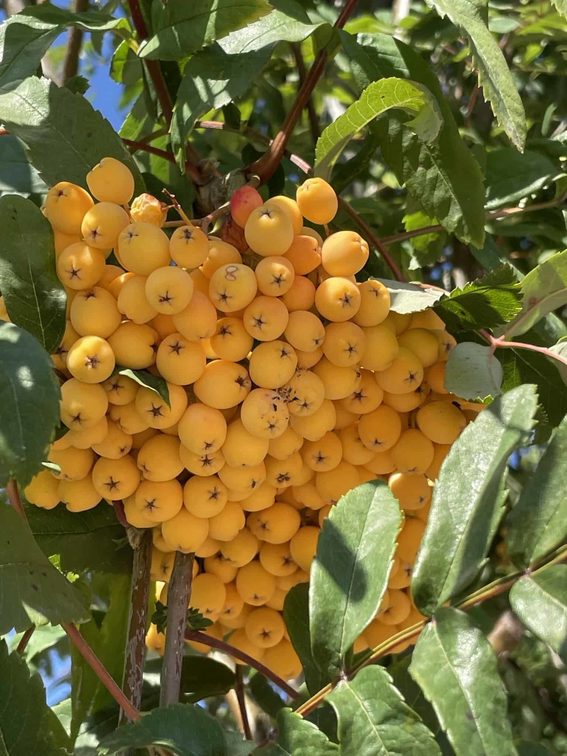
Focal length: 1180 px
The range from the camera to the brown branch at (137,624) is 21.9 centimetres.
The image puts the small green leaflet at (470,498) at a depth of 19.1 centimetres.
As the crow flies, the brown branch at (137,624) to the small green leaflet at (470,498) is 6.9 centimetres.
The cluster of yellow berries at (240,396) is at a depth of 20.6 centimetres.
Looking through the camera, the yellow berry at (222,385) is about 20.4 centimetres away.
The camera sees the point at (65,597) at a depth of 20.2 centimetres.
